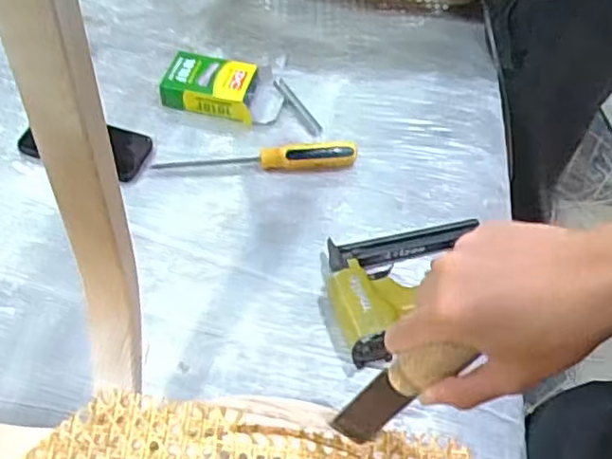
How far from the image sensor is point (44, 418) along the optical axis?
58.0 cm

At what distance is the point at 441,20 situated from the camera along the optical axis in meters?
1.00

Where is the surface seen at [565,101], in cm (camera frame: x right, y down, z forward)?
(38.0, -18.7, 96.2)

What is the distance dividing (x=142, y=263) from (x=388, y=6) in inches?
22.58

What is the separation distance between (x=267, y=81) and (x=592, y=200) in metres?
1.30

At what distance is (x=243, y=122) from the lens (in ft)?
2.71

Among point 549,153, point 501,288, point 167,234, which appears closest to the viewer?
point 501,288

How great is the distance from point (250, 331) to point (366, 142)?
293mm

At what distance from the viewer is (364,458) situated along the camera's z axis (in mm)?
513

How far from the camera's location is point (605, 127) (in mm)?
1961

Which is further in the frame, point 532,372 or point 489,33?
point 489,33

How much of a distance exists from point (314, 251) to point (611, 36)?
0.53 m

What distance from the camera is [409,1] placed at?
98.5 centimetres

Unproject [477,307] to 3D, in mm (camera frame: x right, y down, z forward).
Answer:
(91, 42, 350)

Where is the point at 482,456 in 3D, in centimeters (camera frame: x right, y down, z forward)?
(16.4, 21.1, 61.0)

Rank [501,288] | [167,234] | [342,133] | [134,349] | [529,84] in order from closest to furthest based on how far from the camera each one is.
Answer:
[501,288] → [134,349] → [167,234] → [342,133] → [529,84]

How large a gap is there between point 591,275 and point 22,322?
0.52 meters

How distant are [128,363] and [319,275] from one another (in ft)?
0.90

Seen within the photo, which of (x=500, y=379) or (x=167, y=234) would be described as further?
(x=167, y=234)

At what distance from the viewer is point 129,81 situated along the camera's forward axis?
859 mm

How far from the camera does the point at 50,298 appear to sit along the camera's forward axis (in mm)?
656

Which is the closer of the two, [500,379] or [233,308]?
[500,379]

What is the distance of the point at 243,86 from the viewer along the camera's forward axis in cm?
82.0
